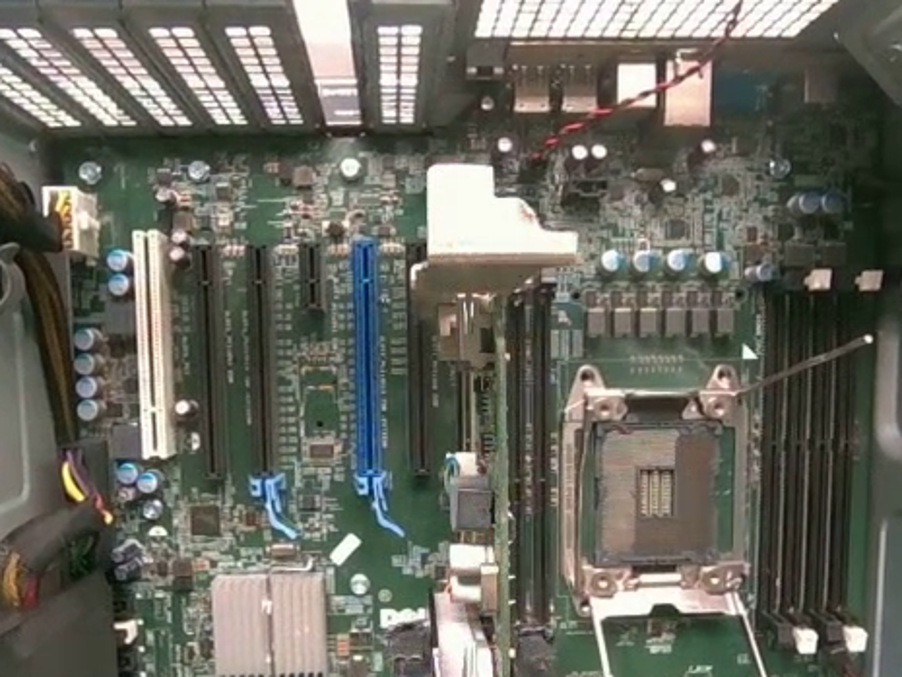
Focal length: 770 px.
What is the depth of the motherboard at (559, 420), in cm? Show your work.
Real span ~ 31.6 cm
Endpoints: (88, 432), (868, 413)
Apparent span = sqrt((868 - 88)**2 + (432 - 413)**2) = 780 px
Distance = focal length * real span / apparent span = 770 * 31.6 / 780 = 31.2 cm
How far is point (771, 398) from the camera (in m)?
0.308
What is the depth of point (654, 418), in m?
0.307
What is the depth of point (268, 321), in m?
0.294
